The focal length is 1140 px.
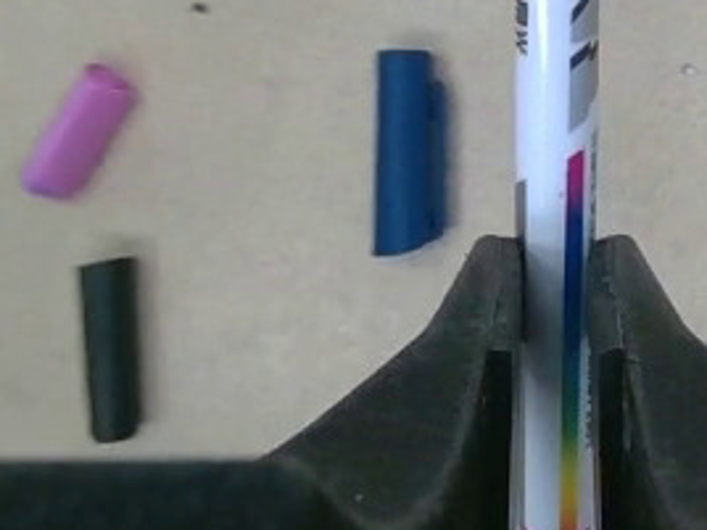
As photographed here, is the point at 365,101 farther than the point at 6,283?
No

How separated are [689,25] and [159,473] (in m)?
0.192

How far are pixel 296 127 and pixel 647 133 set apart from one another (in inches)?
2.96

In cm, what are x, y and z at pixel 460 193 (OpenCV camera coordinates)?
(2.2, -1.5, 23.5)

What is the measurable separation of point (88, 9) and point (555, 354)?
17.3cm

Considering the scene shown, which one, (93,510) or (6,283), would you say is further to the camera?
(6,283)

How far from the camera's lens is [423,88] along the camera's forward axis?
225 mm

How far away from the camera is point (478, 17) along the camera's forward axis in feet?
0.739

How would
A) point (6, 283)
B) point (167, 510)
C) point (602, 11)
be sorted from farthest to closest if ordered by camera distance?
1. point (6, 283)
2. point (602, 11)
3. point (167, 510)

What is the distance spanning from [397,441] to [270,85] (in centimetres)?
17.3

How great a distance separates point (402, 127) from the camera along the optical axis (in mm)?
226

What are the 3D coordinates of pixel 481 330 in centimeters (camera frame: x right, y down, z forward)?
(1.2, 0.6, 10.7)

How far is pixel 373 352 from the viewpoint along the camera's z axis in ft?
0.823

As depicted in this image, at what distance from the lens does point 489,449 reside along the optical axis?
81 mm

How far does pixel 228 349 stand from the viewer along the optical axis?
0.870 ft

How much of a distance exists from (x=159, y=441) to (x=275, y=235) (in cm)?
5.8

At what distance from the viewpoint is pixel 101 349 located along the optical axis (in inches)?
10.51

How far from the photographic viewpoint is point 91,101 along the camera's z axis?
0.256m

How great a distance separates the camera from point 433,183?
0.232m

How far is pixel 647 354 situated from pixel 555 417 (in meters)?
0.028

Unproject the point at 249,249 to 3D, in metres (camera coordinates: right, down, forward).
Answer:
(-0.022, -0.004, 0.258)

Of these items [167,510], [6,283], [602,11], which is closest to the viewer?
[167,510]
